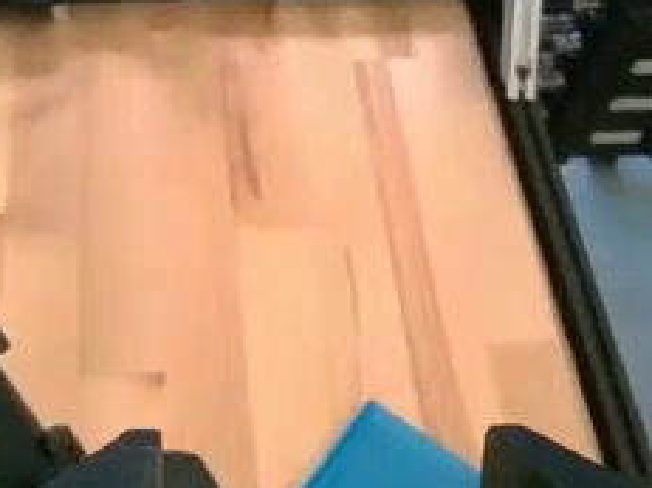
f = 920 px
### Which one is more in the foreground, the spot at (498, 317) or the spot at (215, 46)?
the spot at (498, 317)

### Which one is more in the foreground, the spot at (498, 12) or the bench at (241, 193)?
the bench at (241, 193)

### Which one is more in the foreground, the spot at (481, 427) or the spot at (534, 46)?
the spot at (481, 427)

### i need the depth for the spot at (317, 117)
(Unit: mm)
approx. 633 millimeters

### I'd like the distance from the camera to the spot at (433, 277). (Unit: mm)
approx. 569 millimeters

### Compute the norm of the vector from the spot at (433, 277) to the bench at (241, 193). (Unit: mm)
approx. 131 millimeters

